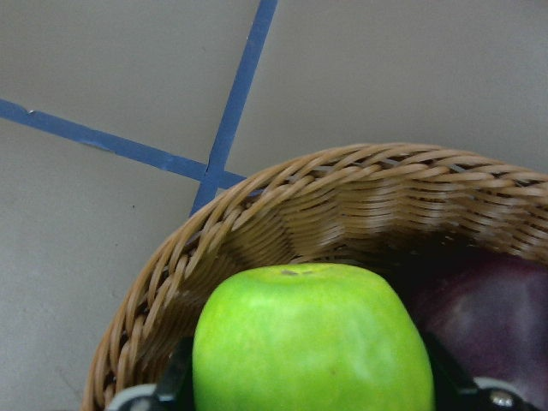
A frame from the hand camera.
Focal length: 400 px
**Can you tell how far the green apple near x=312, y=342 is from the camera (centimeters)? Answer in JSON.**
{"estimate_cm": 13.8}

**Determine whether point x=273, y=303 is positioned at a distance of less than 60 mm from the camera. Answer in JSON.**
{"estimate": false}

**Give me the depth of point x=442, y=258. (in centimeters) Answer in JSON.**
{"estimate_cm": 19.5}

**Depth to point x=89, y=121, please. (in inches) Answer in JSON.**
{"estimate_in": 8.7}

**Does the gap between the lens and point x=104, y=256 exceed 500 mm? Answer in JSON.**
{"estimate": false}

